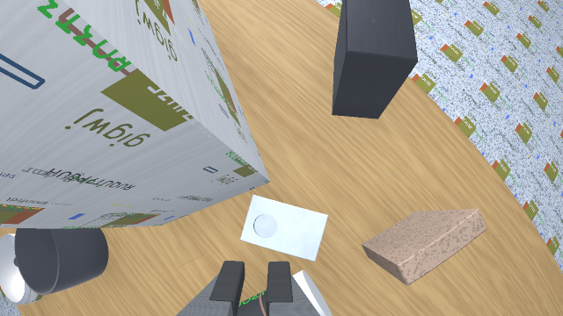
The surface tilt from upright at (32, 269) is 2 degrees.
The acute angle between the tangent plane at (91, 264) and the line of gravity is 5 degrees.
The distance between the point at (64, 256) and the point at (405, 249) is 0.237 m.
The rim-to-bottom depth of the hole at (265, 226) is 0.004 m.
